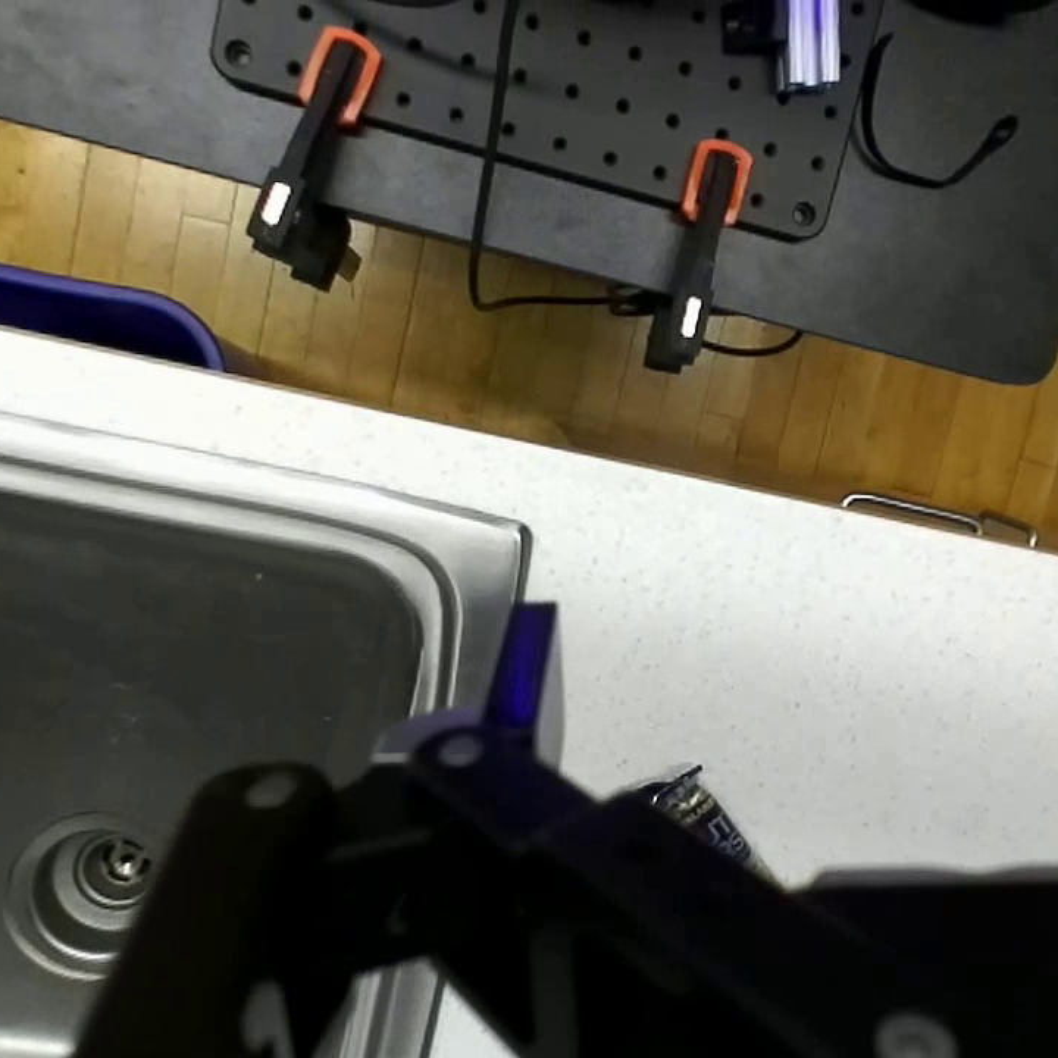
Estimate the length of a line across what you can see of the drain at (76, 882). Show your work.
True span ≈ 11.3 cm
Endpoints: (42, 966), (105, 815)
Apparent span = √((105 − 42)² + (966 − 815)²) = 164 px
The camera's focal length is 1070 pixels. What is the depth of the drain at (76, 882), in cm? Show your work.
Depth = focal length × true span / apparent span = 1070 × 11.3 / 164 = 73.7 cm
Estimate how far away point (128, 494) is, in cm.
55.8
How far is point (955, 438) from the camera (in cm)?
151.1
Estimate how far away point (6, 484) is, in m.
0.552
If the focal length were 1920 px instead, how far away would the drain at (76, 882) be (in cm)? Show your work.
Depth = focal length × true span / apparent span = 1920 × 11.3 / 164 = 132.3 cm
